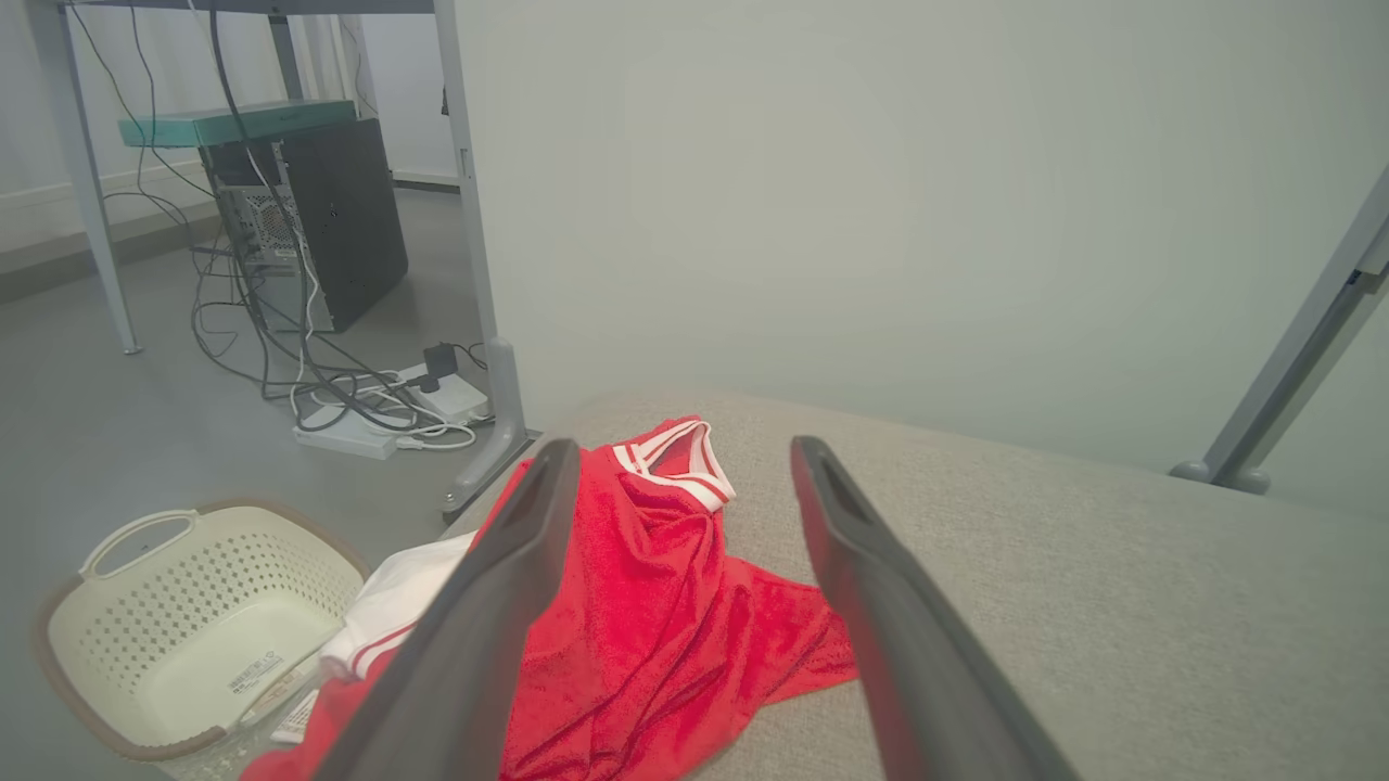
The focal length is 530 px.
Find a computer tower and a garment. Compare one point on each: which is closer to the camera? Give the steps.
Computer tower: pixel (320, 164), depth ~ 118.8 cm
Garment: pixel (677, 638), depth ~ 21.1 cm
Comparison: 21.1 < 118.8
Closer: garment
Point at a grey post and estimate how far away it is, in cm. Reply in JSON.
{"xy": [499, 375], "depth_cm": 84.6}
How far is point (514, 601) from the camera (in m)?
0.075
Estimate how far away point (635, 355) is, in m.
0.764
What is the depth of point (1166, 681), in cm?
23.6
